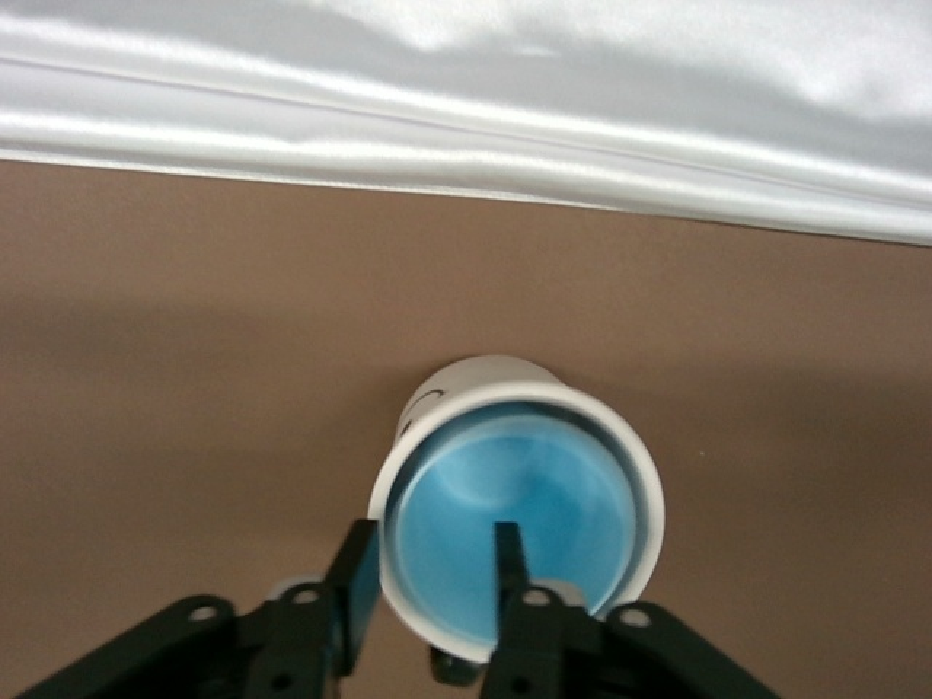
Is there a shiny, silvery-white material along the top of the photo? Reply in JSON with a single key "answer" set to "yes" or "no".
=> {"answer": "yes"}
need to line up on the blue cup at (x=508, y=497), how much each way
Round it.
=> Shift it 2 cm to the right and 1 cm up.
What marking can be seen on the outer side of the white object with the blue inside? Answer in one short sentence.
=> It has thin, dark curved lines on its outer side.
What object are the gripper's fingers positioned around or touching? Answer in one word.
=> Cup
